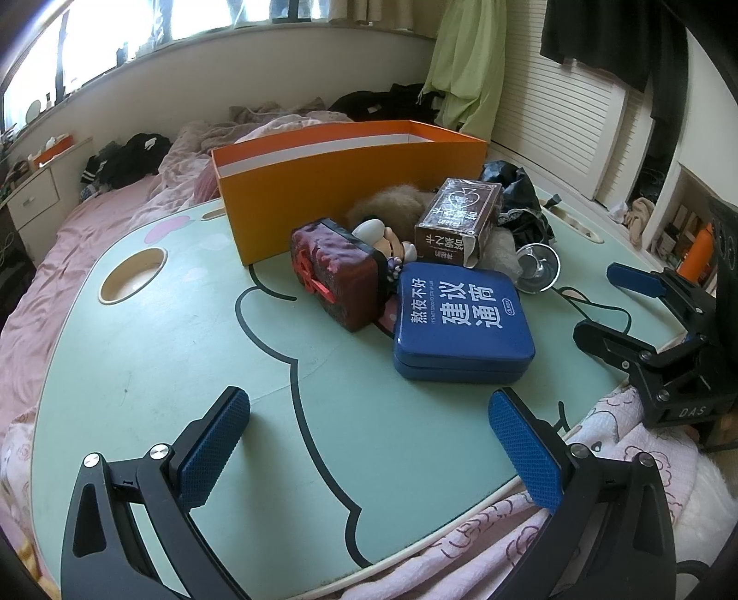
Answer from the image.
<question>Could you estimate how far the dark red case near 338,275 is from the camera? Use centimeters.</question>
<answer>Looks like 12.3 centimeters.</answer>
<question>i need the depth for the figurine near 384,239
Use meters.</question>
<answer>The depth is 0.153 meters.</answer>
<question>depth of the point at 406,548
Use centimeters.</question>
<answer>Close to 6.9 centimeters.</answer>
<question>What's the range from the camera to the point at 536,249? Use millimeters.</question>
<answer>Close to 151 millimeters.</answer>
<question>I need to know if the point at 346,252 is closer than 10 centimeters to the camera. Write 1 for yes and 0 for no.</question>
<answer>0</answer>
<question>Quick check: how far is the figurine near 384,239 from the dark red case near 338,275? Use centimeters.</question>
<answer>I'd say 4.3 centimeters.</answer>
